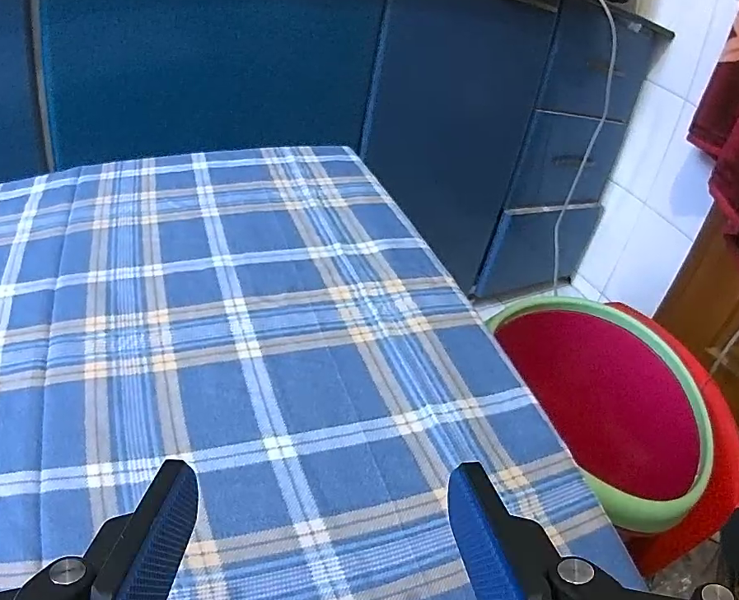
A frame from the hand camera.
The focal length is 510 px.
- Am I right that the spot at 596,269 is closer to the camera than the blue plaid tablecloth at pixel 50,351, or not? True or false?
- false
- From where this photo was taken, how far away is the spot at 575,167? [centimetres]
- 109.7 centimetres
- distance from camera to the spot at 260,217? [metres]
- 0.381 metres
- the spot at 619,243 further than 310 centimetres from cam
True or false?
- false
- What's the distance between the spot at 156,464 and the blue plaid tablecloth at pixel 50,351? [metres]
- 0.102 metres
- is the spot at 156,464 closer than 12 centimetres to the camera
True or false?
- false
